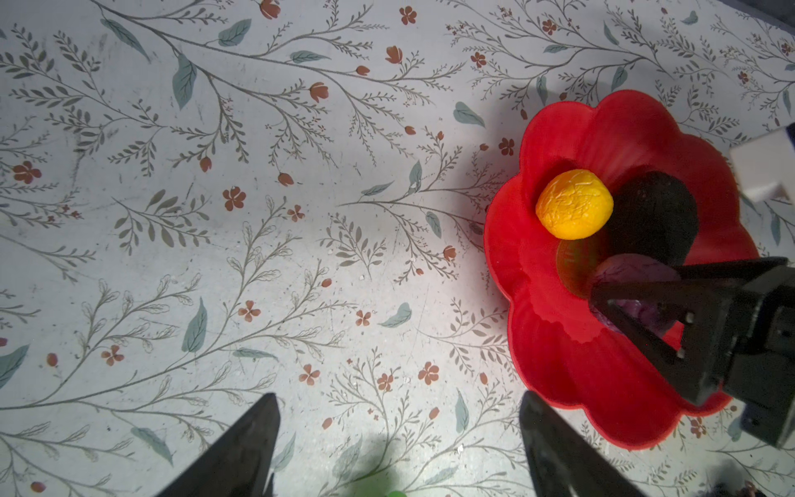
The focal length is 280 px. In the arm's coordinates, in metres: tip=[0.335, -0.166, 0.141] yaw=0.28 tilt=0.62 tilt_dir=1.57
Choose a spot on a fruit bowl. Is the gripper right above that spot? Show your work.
Fruit bowl: at (584, 366)
Spot straight below the gripper: (362, 341)
Offset right in the picture ~ 0.184 m
Offset up in the picture ~ -0.024 m
Picture right, in the arm's axes = (cos(yaw), sin(yaw)) = (cos(0.28), sin(0.28)) = (0.961, 0.276)
Picture up, in the arm's axes = (-sin(yaw), cos(yaw)) = (-0.276, 0.961)
Move = offset right * picture right + offset up * picture up = 0.184 * (0.961, 0.276) + (-0.024) * (-0.276, 0.961) = (0.183, 0.028) m
New position = tip + move = (0.335, -0.166) + (0.183, 0.028) = (0.518, -0.138) m
Distance to move = sqrt(0.183**2 + 0.028**2) = 0.185 m
Lined up (within 0.02 m)? 0.185 >= 0.02, so no
